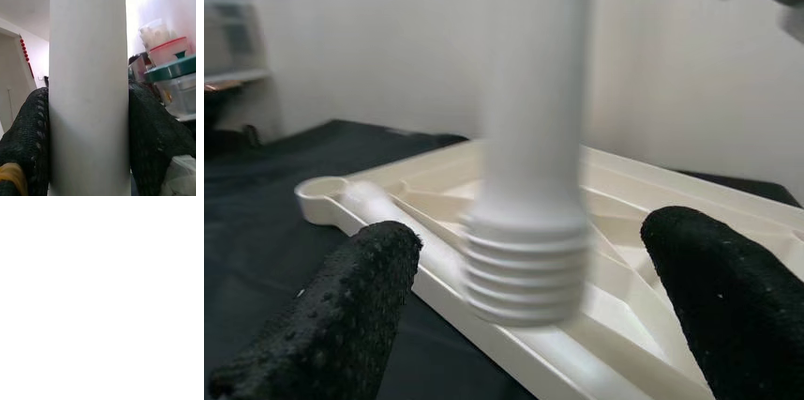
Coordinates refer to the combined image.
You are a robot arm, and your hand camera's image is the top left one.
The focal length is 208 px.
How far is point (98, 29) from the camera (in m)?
0.072
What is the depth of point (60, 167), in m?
0.074
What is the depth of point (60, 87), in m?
0.075
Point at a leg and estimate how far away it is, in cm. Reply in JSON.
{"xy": [89, 87], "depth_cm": 7.0}
